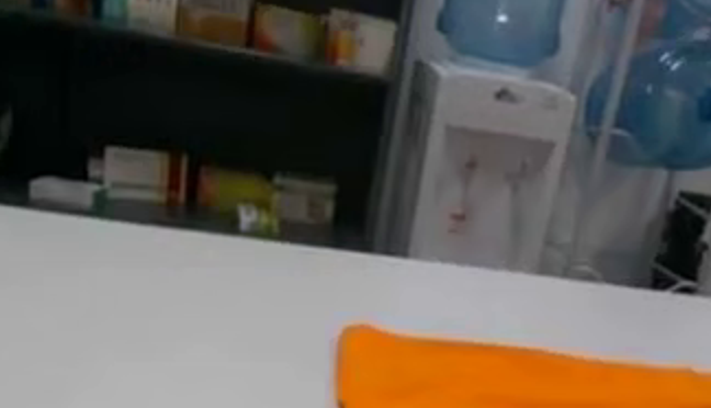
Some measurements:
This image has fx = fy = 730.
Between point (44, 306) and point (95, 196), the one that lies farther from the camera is point (95, 196).
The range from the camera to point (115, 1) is 161.9 centimetres.
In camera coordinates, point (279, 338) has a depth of 44.1 centimetres.
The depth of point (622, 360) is 47.8 centimetres.
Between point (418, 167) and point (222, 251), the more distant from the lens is point (418, 167).
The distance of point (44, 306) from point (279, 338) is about 13.8 centimetres.
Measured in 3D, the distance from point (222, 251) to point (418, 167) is 99.1 centimetres.
